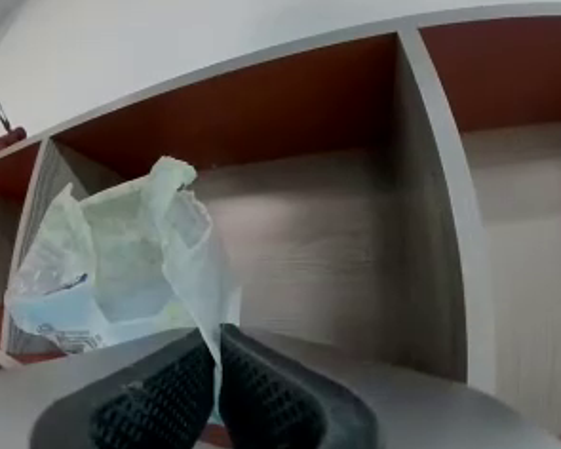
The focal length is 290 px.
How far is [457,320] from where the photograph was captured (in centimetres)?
11.4

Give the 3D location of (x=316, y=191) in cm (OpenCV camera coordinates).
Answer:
(3.4, -3.0, 26.9)

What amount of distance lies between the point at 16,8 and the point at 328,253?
1997 mm

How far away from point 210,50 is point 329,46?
0.857ft

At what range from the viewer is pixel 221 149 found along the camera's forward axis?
0.26 metres

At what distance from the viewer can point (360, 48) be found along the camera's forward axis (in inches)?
5.83

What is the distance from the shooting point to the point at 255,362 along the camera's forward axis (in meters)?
0.09

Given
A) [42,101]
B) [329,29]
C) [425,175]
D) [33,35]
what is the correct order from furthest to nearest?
1. [33,35]
2. [42,101]
3. [329,29]
4. [425,175]

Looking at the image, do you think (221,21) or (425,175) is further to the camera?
(221,21)

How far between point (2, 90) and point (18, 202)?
1.843ft

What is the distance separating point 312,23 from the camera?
302 mm

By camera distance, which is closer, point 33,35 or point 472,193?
point 472,193

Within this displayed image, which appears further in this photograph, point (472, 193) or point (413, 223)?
point (413, 223)

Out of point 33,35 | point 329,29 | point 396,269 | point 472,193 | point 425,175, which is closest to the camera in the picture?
point 472,193

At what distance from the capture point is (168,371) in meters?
0.08

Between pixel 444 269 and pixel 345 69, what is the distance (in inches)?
4.93

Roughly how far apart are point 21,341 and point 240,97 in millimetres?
271

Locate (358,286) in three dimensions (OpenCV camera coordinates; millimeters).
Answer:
(65, 51, 244)

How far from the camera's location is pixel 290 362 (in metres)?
0.09

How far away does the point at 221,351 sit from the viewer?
0.11 meters

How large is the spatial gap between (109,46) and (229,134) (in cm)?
41.9

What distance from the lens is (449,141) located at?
0.12 meters

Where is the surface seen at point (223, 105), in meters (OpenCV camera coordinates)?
(-0.039, -0.086, 0.193)
